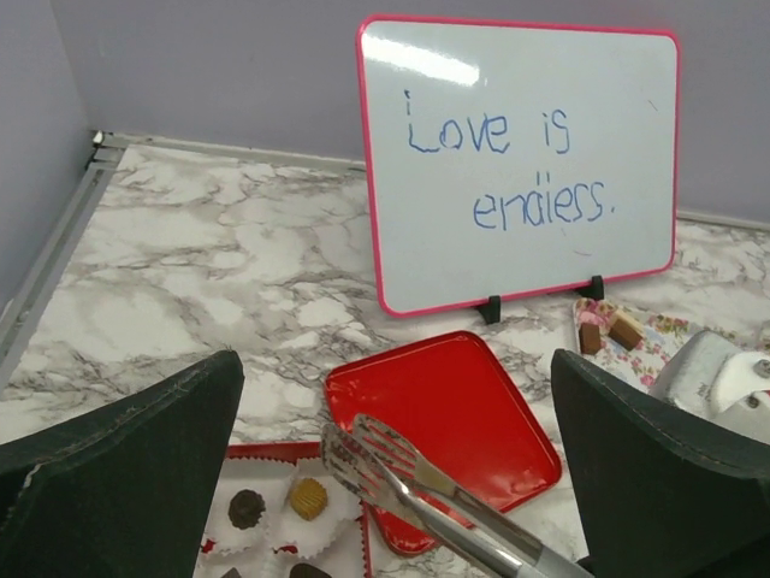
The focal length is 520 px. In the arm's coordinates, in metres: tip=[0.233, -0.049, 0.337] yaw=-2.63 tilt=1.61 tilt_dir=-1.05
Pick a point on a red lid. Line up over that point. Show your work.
Red lid: pixel (434, 385)
Where the gripper would land: below the picture
Gap right in the picture ≈ 0.095 m
Gap up in the picture ≈ 0.200 m
Picture right, in the arm's axes = (cos(yaw), sin(yaw)) = (cos(-2.63), sin(-2.63)) = (-0.872, -0.490)
Picture up, in the arm's axes = (-sin(yaw), cos(yaw)) = (0.490, -0.872)
Move = gap right · picture right + gap up · picture up = 0.095 · (-0.872, -0.490) + 0.200 · (0.490, -0.872) = (0.015, -0.221) m
New position = tip + move = (0.233, -0.049) + (0.015, -0.221) = (0.248, -0.270) m
Distance to move = √(0.015² + (-0.221)²) = 0.222 m
Lined up to begin with (within 0.02 m)? 0.222 ≥ 0.02, so no
